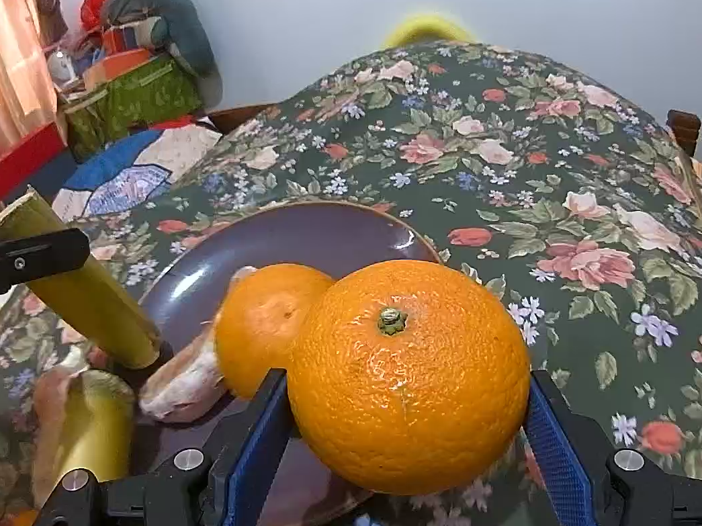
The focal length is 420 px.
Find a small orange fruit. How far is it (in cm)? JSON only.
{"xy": [408, 377], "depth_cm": 8.8}
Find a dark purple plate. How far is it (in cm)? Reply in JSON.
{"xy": [333, 238], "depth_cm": 23.8}
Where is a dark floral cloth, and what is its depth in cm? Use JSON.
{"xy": [542, 183], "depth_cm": 32.1}
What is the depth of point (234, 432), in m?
0.08
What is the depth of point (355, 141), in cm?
41.6
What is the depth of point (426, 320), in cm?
9.4
